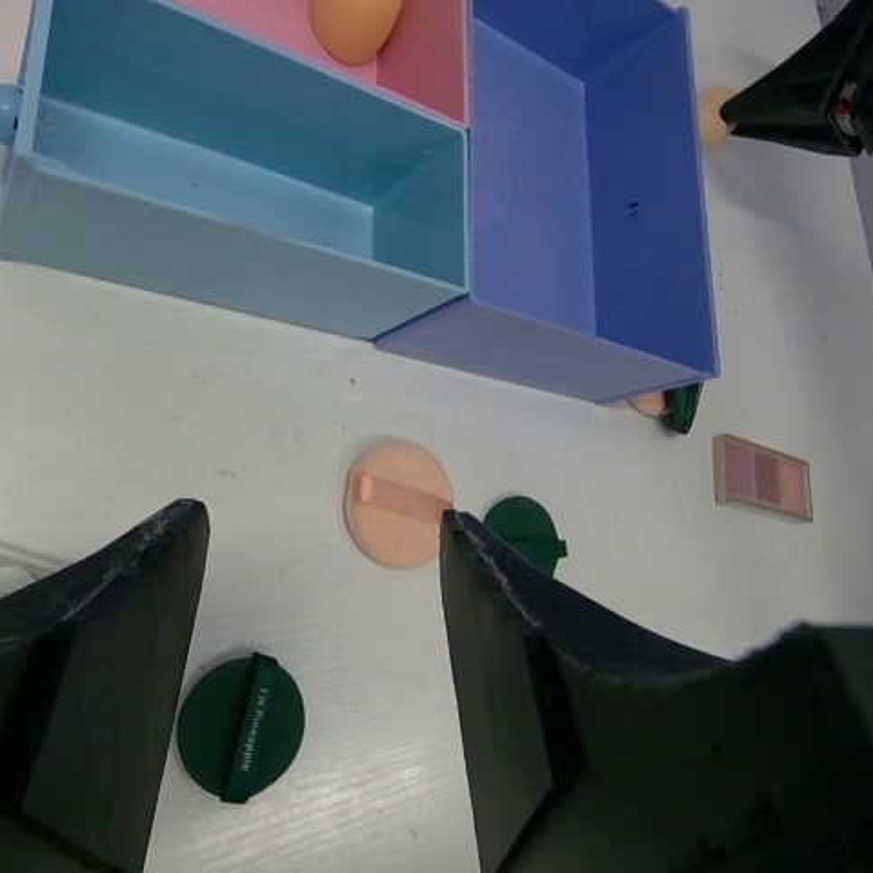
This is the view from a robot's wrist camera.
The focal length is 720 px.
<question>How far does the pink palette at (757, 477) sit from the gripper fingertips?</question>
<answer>17.6 inches</answer>
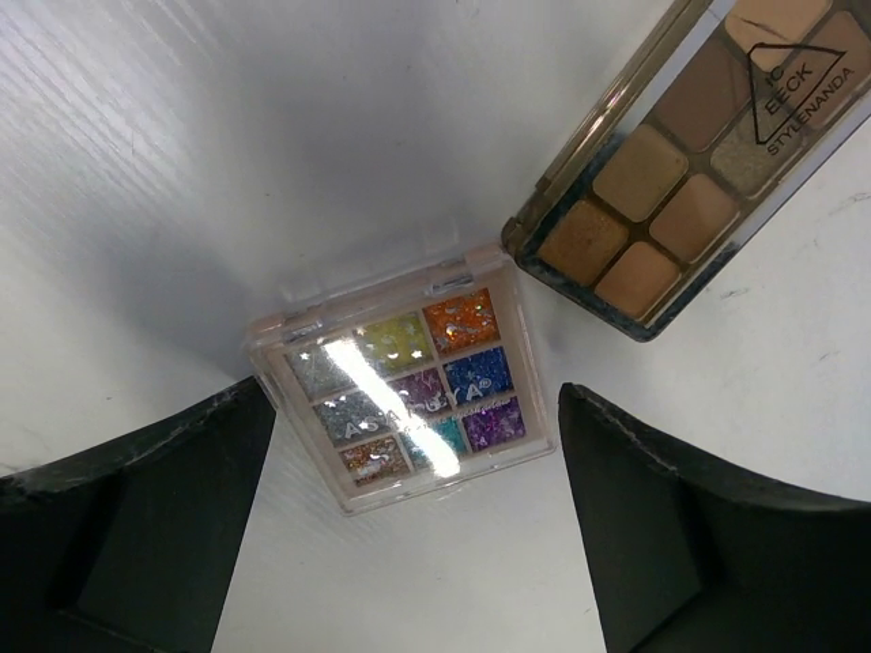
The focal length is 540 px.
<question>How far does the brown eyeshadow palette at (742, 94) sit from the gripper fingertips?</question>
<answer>4.2 inches</answer>
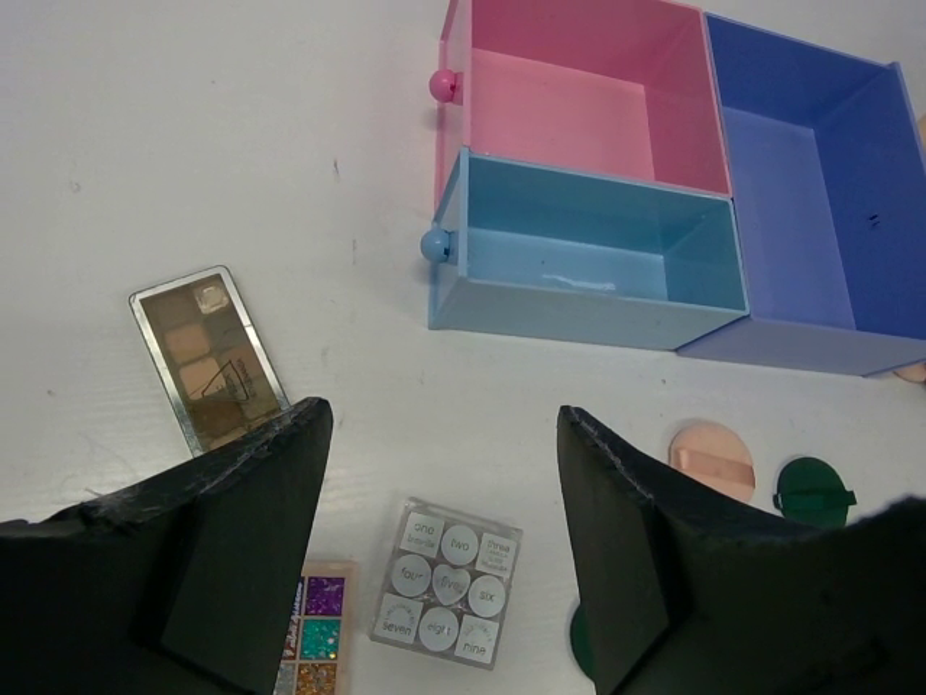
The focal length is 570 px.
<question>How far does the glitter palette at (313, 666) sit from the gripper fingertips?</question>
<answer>7.3 inches</answer>
